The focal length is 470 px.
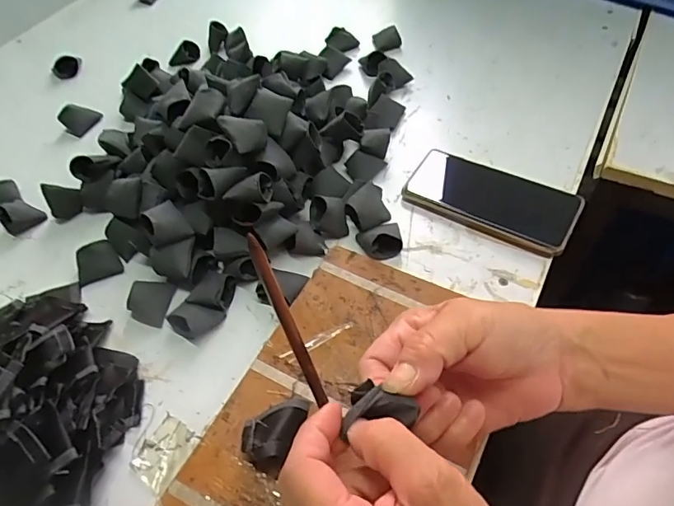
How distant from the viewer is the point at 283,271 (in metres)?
0.44

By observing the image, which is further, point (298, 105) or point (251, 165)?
point (298, 105)

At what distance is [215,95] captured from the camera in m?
0.45

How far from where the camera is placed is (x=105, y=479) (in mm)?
347

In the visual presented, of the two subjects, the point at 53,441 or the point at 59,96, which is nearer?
the point at 53,441

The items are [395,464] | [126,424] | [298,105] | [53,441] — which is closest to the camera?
[395,464]

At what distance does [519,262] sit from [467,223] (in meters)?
0.06

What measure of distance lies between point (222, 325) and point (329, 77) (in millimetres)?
375

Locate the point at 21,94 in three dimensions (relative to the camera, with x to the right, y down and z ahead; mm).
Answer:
(-457, -230, 683)

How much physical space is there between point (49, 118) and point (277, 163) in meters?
0.38

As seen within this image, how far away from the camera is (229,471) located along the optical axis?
1.098 ft

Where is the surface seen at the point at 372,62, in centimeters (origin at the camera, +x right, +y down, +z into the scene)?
(4.5, -24.5, 60.5)

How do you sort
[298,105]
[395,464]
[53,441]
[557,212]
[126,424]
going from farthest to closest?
[298,105] > [557,212] > [126,424] > [53,441] > [395,464]

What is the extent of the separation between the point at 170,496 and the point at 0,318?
8.69 inches

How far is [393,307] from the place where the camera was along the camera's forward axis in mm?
405

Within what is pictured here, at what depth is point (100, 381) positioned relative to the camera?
38.1 centimetres

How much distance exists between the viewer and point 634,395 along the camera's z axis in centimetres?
25.1

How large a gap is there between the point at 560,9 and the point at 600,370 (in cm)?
62.7

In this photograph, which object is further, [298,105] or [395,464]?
[298,105]

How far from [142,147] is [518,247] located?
39.4 cm

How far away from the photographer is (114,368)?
396 mm

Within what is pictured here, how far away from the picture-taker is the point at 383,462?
189 millimetres

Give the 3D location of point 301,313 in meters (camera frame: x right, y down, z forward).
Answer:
(-0.031, 0.053, 0.410)
